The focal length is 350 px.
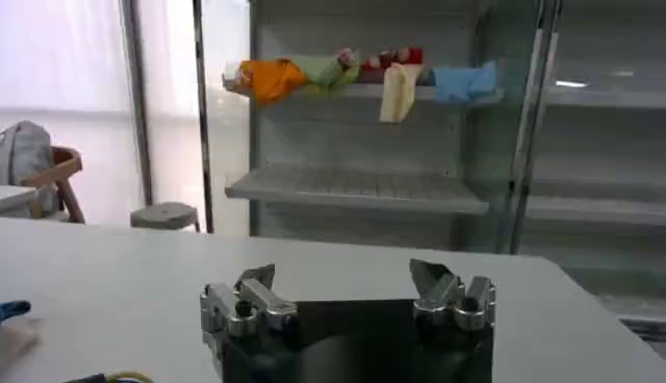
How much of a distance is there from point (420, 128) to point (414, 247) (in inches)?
20.70

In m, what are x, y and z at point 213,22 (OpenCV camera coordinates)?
(-0.566, -0.806, 1.571)

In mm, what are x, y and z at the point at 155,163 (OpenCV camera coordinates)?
(-979, -184, 1849)

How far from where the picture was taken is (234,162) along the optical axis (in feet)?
4.662

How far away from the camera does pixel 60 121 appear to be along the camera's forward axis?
1852 mm

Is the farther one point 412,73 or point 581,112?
point 581,112

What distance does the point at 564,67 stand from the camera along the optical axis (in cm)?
118.8

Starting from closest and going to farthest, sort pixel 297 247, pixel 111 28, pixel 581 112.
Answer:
pixel 297 247 < pixel 581 112 < pixel 111 28

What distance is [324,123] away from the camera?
1473 millimetres

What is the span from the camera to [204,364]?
34.1cm

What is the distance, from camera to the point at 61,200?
1.514 meters

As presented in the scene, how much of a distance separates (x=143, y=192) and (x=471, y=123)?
170.9 centimetres

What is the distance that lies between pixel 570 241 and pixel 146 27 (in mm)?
2175

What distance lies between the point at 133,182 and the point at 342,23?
1.409m

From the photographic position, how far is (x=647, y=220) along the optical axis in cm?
112.1

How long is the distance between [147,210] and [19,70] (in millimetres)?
1046

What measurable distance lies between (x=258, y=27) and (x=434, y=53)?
73.0 centimetres

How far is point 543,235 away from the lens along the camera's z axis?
1442 mm

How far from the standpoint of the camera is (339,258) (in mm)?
579

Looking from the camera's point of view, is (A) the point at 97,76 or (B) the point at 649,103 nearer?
(B) the point at 649,103

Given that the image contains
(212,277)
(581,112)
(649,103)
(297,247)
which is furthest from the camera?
(581,112)

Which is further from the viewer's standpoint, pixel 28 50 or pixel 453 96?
pixel 28 50

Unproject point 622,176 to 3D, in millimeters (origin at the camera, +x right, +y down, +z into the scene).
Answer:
(1185, -90, 1412)
